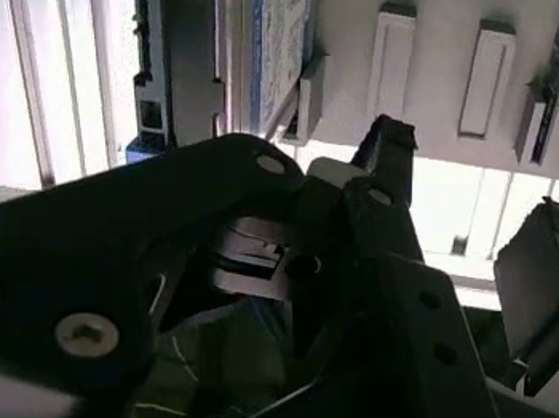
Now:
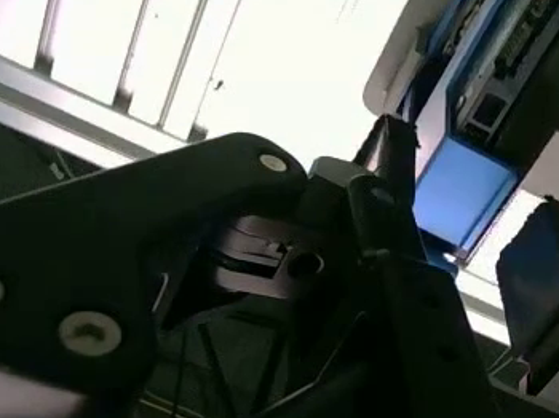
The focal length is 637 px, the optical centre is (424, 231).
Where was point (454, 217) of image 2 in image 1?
hidden
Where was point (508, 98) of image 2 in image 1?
[158, 99]
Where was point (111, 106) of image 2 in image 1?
hidden
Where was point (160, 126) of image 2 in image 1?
hidden
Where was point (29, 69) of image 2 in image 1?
out of view
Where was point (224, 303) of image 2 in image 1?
on the gripper
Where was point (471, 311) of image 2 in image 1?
hidden
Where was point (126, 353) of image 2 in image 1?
on the gripper
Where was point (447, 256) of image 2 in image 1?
hidden
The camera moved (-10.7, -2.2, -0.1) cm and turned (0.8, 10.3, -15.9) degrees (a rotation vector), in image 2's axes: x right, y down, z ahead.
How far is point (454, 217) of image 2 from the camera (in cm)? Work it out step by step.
Same point in image 1: hidden, so can't triangulate
Estimated depth ≈ 16.7 cm
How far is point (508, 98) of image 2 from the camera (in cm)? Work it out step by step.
Same point in image 1: (158, 99)
Lens distortion: small
With the camera's turn undone = (158, 99) rotated by (-0.8, -10.3, 15.9) degrees = (65, 6)
Parallax in x = 65 - 508 = -443 px
Pixels from centre = 65 - 424 = -359 px
Depth = (focal length × move right - pixels from centre × move ahead) / parallax = (637 × (-10.7) - (-359) × (-0.1)) / (-443) = (-6815.9 - 35.9) / (-443) = -6851.8 / (-443) = 15.5 cm
